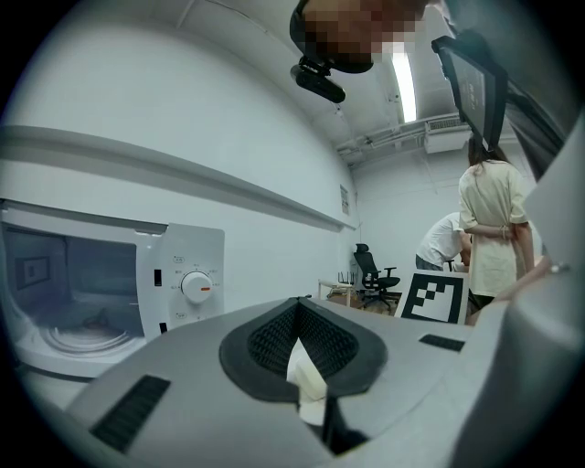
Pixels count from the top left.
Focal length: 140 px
The distance from the camera to pixel (308, 207) is 5 feet.
The distance between the lens and pixel (280, 204) is 4 feet.
In this image, the depth of pixel (342, 240) is roughly 8 feet.
Between pixel (295, 119) and pixel (267, 139), the object deeper in the scene is pixel (295, 119).
In this photo, of pixel (310, 138) and pixel (353, 174), the one closer to the camera is pixel (310, 138).
